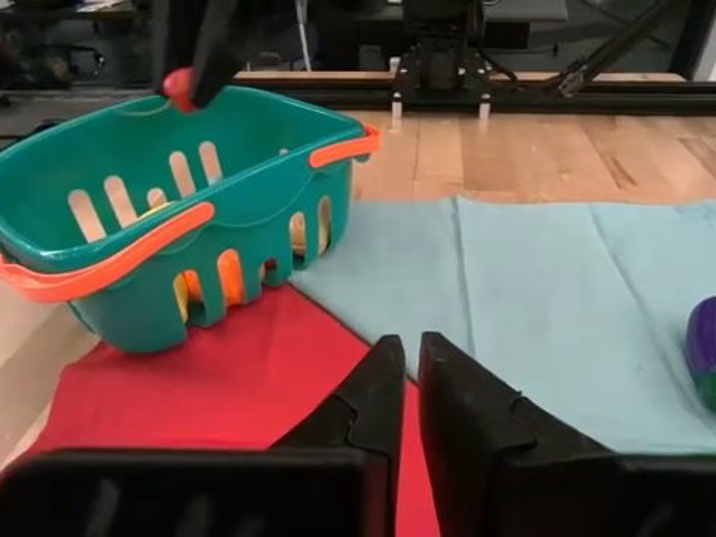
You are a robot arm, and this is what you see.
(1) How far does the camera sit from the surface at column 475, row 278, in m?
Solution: 0.331
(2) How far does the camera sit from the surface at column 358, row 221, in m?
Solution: 0.396
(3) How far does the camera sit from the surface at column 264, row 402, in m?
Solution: 0.251
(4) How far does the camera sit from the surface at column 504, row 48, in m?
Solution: 0.835
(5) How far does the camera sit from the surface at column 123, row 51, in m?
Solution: 3.635
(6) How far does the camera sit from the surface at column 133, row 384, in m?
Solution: 0.262
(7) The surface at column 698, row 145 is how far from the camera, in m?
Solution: 0.502
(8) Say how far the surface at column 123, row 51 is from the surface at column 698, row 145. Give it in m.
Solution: 4.066
